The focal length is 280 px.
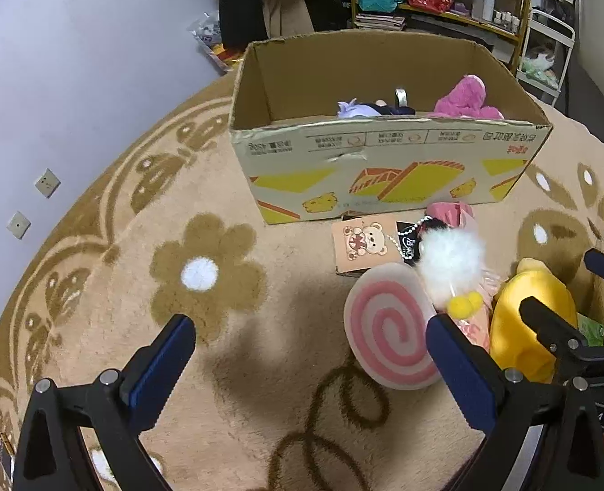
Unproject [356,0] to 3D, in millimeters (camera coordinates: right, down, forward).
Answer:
(203, -940, 740)

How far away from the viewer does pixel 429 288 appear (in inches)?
6.08

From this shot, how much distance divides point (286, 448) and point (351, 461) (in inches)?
1.81

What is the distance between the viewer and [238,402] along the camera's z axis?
0.17 meters

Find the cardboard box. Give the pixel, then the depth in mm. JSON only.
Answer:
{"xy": [387, 168], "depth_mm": 181}

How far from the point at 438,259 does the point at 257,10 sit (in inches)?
44.42

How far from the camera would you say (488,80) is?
0.646ft

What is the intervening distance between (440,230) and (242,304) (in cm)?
15.4

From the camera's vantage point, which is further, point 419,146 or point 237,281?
point 237,281

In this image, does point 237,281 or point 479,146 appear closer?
point 479,146

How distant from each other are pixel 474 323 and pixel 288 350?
136 mm

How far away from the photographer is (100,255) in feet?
0.86

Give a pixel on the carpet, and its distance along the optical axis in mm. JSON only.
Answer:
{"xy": [225, 393], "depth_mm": 177}

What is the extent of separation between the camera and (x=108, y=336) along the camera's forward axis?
203 millimetres

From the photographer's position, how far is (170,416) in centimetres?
16.8

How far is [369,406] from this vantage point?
0.541 ft

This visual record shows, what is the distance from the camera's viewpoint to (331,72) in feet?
0.79

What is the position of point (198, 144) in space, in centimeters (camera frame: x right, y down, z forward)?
(-13.6, -13.0, 32.7)

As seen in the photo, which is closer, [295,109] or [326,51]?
[326,51]
